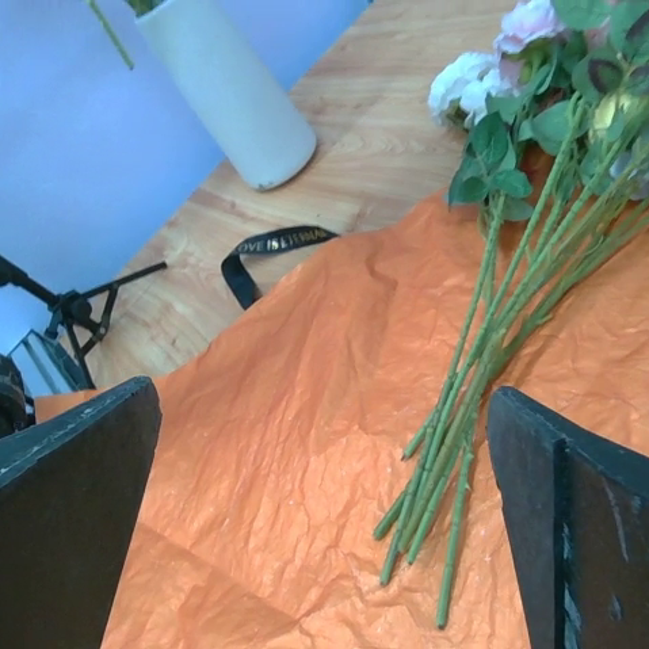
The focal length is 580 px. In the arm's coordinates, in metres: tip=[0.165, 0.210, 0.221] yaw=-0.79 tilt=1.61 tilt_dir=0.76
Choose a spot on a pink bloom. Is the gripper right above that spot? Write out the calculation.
Pink bloom: at (530, 30)
Going straight down, the gripper lands at: (535, 608)
Error right in the picture ≈ 0.100 m
Error up in the picture ≈ 0.363 m
Picture right, in the arm's axes = (cos(yaw), sin(yaw)) = (cos(-0.79), sin(-0.79)) = (0.704, -0.710)
Picture up, in the arm's axes = (-sin(yaw), cos(yaw)) = (0.710, 0.704)
Move = error right × picture right + error up × picture up = 0.100 × (0.704, -0.710) + 0.363 × (0.710, 0.704) = (0.328, 0.185) m
New position = tip + move = (0.165, 0.210) + (0.328, 0.185) = (0.493, 0.395) m
Length of the move = √(0.328² + 0.185²) = 0.377 m
Lined up (within 0.02 m)? 0.377 ≥ 0.02, so no
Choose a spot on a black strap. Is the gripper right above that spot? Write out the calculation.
Black strap: at (283, 240)
Going straight down, the gripper lands at: (535, 608)
Error right in the picture ≈ -0.171 m
Error up in the picture ≈ 0.363 m
Picture right, in the arm's axes = (cos(yaw), sin(yaw)) = (cos(-0.79), sin(-0.79)) = (0.704, -0.710)
Picture up, in the arm's axes = (-sin(yaw), cos(yaw)) = (0.710, 0.704)
Move = error right × picture right + error up × picture up = -0.171 × (0.704, -0.710) + 0.363 × (0.710, 0.704) = (0.137, 0.377) m
New position = tip + move = (0.165, 0.210) + (0.137, 0.377) = (0.302, 0.587) m
Length of the move = √(0.137² + 0.377²) = 0.401 m
Lined up (within 0.02 m)? 0.401 ≥ 0.02, so no
